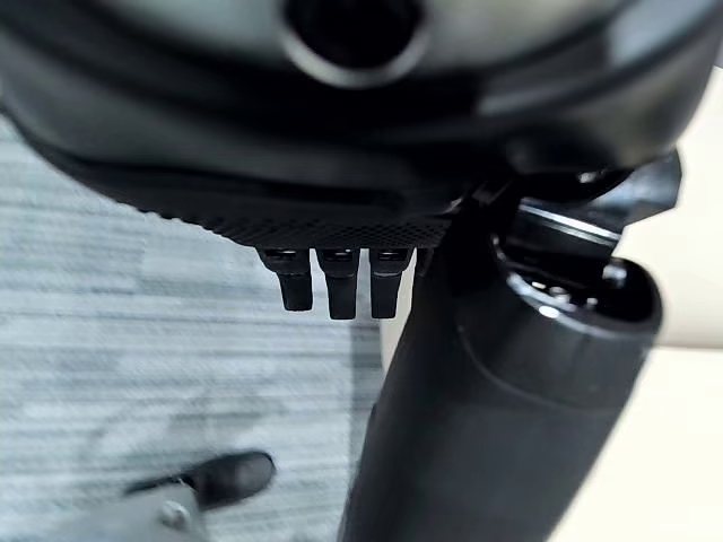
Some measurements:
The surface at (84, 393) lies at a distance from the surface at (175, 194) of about 66.2 cm.
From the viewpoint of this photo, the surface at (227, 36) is 4.2 cm away.
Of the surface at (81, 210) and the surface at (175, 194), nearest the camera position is the surface at (175, 194).
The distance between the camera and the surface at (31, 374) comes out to 52.5 cm.
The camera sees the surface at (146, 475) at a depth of 52.3 cm.
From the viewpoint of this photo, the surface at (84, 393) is 53.4 cm away.
